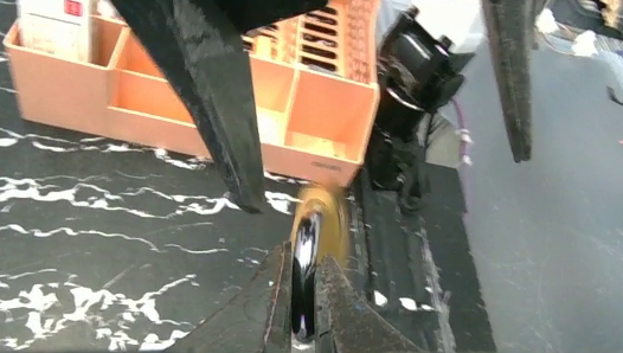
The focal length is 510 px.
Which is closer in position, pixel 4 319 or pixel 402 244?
pixel 4 319

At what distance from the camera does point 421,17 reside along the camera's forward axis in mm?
502

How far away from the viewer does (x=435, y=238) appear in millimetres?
539

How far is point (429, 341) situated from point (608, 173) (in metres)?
0.42

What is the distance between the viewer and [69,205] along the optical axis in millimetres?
442

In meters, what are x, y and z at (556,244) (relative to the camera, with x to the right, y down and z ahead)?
(0.285, 0.080, 0.592)

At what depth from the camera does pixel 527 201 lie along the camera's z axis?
62.0 cm

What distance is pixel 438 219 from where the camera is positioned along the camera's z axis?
55.6 centimetres

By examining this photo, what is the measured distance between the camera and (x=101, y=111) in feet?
1.54

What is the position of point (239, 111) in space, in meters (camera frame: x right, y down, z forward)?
(-0.025, -0.022, 0.177)

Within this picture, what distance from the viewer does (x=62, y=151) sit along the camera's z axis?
18.59 inches

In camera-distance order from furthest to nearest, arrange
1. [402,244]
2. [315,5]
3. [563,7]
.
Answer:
[563,7], [402,244], [315,5]

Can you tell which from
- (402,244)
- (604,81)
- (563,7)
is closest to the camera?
(402,244)

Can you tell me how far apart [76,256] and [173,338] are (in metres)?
0.11

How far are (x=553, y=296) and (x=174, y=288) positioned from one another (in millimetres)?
395

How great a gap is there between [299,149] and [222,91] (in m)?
0.33

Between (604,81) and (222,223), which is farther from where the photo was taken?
(604,81)

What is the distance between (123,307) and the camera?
40.3 cm

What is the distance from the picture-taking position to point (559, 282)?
557mm

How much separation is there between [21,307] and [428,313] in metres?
0.35

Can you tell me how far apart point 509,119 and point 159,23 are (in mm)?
106

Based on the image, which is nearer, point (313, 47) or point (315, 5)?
point (315, 5)

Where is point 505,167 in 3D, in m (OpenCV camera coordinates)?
(0.244, -0.011, 0.646)
